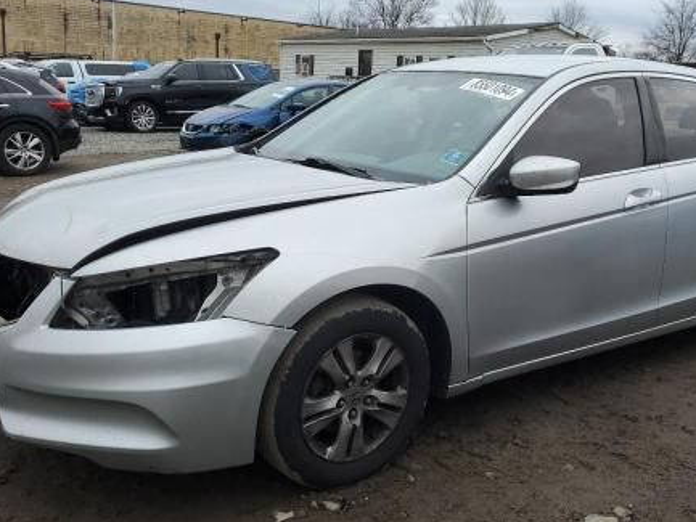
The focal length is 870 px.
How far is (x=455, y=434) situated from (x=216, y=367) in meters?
1.34

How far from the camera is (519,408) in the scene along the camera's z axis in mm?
4021

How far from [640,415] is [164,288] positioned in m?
2.31

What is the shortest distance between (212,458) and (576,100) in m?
2.29

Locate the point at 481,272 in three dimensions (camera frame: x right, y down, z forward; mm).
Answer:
(527, 44, 3418)

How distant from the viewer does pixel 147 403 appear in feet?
9.14

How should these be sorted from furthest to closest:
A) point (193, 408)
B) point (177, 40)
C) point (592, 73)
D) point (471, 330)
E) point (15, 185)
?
point (177, 40)
point (15, 185)
point (592, 73)
point (471, 330)
point (193, 408)

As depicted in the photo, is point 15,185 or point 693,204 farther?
point 15,185

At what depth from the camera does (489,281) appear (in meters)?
3.45

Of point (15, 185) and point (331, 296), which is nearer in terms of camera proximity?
point (331, 296)

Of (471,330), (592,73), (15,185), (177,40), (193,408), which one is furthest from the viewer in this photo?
(177,40)

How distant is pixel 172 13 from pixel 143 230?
2637 inches

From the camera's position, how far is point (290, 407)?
2989 millimetres

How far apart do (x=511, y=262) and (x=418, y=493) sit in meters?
0.99

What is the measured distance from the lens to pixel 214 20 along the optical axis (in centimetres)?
6864

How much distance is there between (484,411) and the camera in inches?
157

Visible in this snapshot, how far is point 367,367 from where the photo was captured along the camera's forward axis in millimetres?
3185

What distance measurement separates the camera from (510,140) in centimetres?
364

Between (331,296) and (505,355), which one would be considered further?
(505,355)

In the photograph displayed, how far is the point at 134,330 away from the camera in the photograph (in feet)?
9.29

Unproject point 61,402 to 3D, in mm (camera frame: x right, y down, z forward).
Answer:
(-927, 460, 2892)

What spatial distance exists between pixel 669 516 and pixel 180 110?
18254 millimetres

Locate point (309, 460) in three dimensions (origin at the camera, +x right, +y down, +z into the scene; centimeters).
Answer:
(-14, 71, 310)
